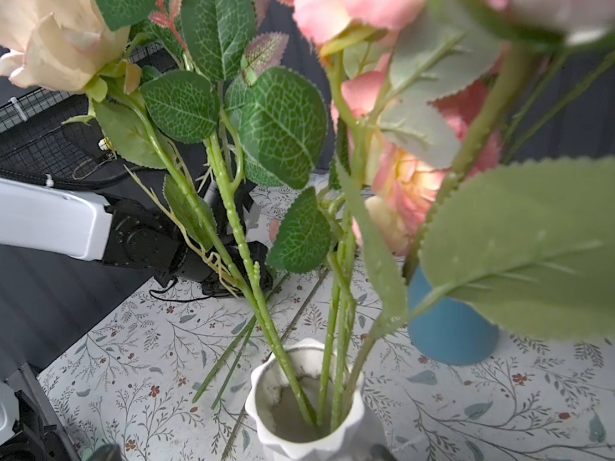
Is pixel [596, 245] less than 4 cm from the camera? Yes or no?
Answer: No
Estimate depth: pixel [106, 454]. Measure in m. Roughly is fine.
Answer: Pixel [106, 454] sits about 0.08 m away.
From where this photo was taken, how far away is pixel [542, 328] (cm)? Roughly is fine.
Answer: Approximately 10 cm.
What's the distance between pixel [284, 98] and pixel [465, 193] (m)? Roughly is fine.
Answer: Around 0.07 m, point to point.
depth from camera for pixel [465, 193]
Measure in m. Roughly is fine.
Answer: About 0.10 m.
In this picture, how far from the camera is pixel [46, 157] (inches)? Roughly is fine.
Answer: It's roughly 23 in from the lens.
